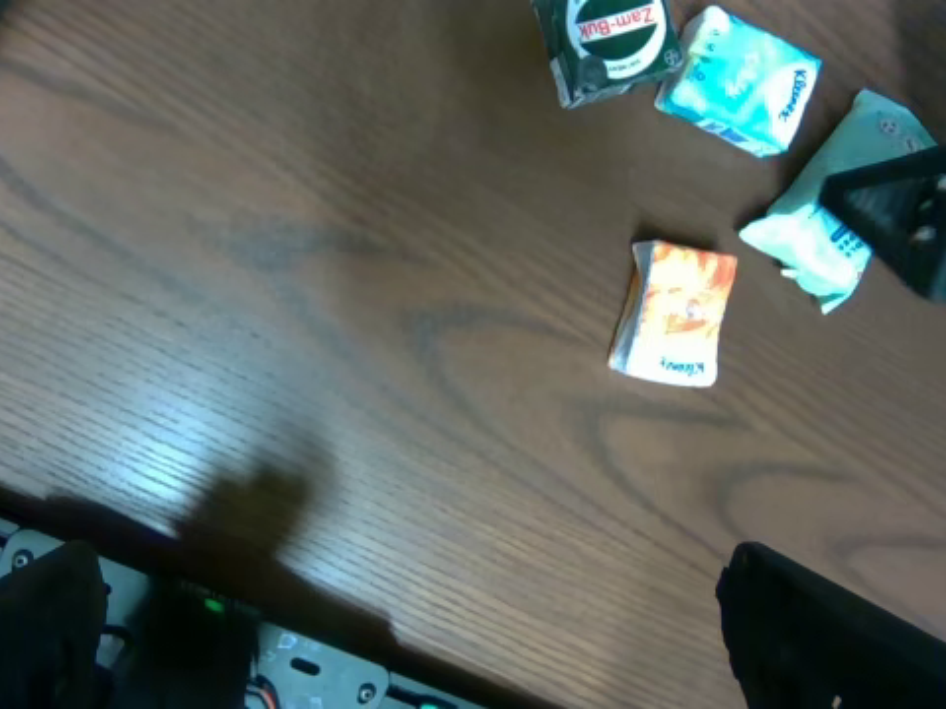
Using the gripper's own axes, the move from the fingertips to the snack bag located at (742,89) is 178 mm right, 51 mm up and 295 mm forward.
Laterally, the packet located at (684,276) lies away from the gripper tips by 147 mm right.
In the pointing direction, the distance still to close between the jaws and the packet located at (684,276) is 250 mm.
